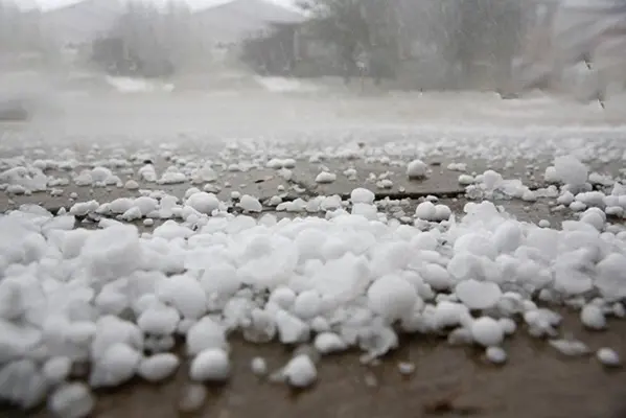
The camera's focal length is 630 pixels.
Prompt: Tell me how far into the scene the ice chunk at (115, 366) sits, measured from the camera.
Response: Roughly 16.6 centimeters.

